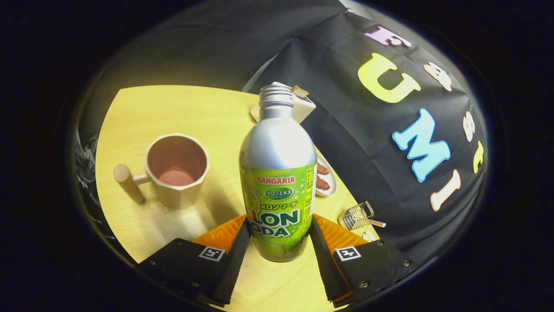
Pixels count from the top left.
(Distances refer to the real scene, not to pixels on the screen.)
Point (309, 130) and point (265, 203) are 750 millimetres apart.
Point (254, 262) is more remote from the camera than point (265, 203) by 97 millimetres.
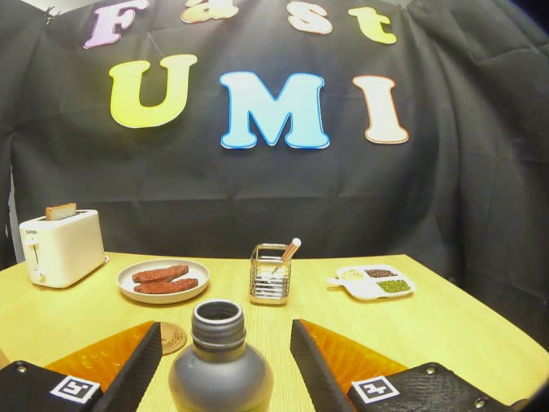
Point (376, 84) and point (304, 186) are 509 millimetres apart.
